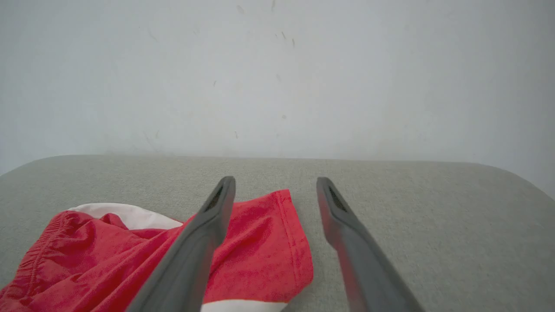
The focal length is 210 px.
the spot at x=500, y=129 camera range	42.7 cm
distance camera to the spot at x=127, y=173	39.2 cm
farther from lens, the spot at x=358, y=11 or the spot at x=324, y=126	the spot at x=324, y=126
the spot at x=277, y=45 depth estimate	41.9 cm
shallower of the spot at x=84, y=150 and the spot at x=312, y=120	the spot at x=312, y=120
